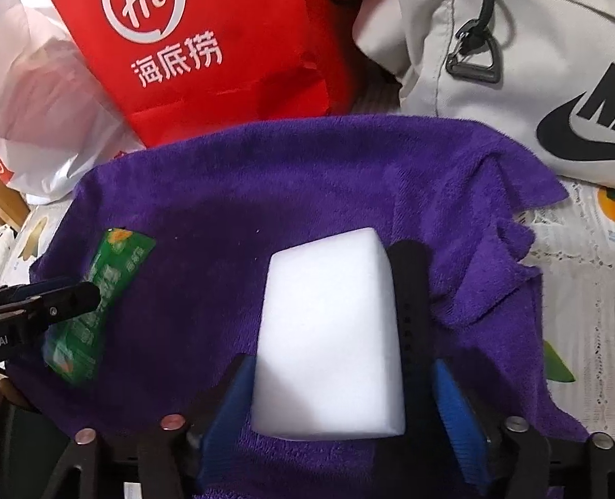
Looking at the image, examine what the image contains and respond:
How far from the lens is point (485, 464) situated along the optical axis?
55 millimetres

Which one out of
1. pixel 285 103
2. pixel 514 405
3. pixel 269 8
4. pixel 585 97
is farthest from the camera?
pixel 285 103

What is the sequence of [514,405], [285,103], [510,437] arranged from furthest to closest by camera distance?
[285,103] > [514,405] > [510,437]

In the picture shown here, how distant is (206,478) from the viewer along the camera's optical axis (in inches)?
2.43

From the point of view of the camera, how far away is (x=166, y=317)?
0.178 m

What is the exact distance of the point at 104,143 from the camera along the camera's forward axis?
29.0 cm

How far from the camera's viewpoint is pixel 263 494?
94 mm

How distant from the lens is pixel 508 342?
3.98 inches

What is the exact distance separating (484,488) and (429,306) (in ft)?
0.288

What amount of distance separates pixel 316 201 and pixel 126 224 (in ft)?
0.547

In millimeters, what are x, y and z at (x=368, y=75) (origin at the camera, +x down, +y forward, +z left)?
(-160, 255, -50)

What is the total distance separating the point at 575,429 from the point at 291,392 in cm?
11.9

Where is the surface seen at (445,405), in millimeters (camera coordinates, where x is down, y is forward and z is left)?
(51, 88, -45)

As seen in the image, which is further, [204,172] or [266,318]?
[204,172]

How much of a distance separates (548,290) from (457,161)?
0.087m

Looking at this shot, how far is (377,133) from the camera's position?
18.1 centimetres

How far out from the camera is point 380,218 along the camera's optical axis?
0.573ft

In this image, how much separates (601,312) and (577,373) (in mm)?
41

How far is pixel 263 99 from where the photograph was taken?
21.6cm

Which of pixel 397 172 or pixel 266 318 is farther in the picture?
pixel 397 172

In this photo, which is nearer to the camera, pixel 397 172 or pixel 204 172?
pixel 397 172

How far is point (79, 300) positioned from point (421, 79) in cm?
25.1

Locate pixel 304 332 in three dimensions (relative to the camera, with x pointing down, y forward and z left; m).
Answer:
(0.030, 0.111, 0.001)
